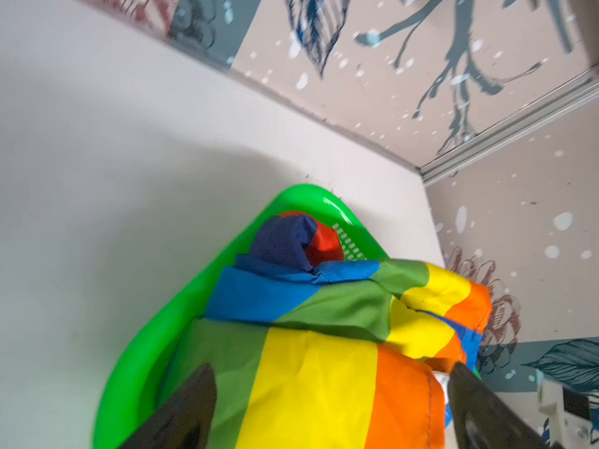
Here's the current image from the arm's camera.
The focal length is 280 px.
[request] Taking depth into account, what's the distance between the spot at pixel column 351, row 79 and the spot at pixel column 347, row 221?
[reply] 27.3 centimetres
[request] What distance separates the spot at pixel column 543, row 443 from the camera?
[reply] 5.8 centimetres
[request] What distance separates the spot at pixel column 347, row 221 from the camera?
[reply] 36.7 centimetres
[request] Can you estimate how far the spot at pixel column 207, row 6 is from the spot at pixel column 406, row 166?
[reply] 53.4 centimetres
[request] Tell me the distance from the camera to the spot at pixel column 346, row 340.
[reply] 18.7 centimetres
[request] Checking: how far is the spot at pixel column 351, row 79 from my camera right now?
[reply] 49.1 centimetres
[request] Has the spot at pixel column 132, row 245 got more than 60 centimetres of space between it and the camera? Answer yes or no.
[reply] no
